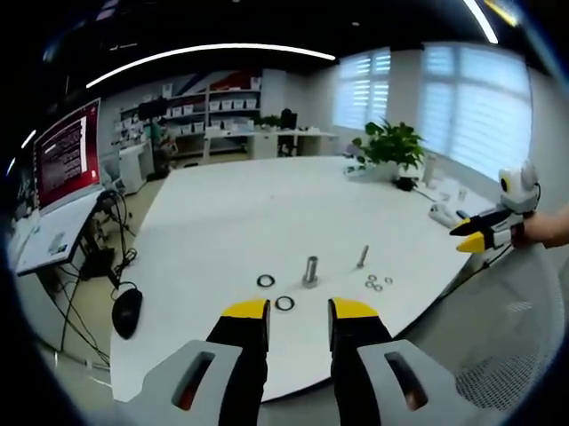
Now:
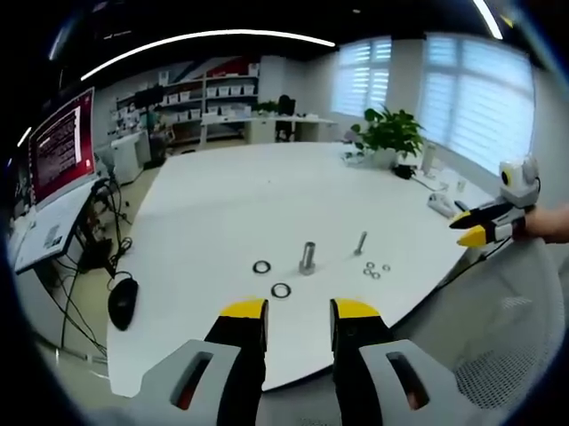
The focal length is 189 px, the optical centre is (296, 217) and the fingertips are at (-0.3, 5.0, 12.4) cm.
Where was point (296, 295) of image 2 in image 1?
[299, 308]
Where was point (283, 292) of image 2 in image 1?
[287, 304]
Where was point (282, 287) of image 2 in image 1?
[285, 300]
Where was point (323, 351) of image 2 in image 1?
[323, 361]
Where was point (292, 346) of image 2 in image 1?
[295, 356]
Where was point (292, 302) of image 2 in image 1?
[296, 314]
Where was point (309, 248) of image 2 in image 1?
[312, 263]
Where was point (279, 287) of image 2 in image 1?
[283, 300]
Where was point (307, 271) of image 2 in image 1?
[310, 284]
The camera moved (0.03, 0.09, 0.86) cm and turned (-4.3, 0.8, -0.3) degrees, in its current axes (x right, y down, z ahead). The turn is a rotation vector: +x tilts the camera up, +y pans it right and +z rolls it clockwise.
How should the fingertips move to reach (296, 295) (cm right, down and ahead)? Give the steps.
Match in image 1: (299, 308)
Lens distortion: small
With the camera's turn undone = (299, 308) rotated by (4.3, -0.8, 0.3) degrees = (296, 291)
Shift in y = 291 - 295 = -4 px, too small to triangulate
Depth ≈ 31.2 cm
Right of the camera ≈ 0.0 cm
Down from the camera ≈ 13.8 cm
From the fingertips = (right, down, depth) - fingertips = (0.0, 13.8, 31.2) - (-0.3, 5.0, 12.4) = (0.3, 8.8, 18.8) cm
Between the fingers? no
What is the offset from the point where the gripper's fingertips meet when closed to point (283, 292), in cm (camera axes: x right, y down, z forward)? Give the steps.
Match in image 1: (287, 304)
Lens distortion: small
With the camera's turn undone = (287, 304) rotated by (4.3, -0.8, 0.3) degrees = (284, 287)
Shift in y = 287 - 292 = -5 px, too small to triangulate
Depth ≈ 31.7 cm
Right of the camera ≈ -2.3 cm
Down from the camera ≈ 13.3 cm
From the fingertips = (right, down, depth) - fingertips = (-2.3, 13.3, 31.7) - (-0.3, 5.0, 12.4) = (-2.0, 8.3, 19.3) cm
Between the fingers? no
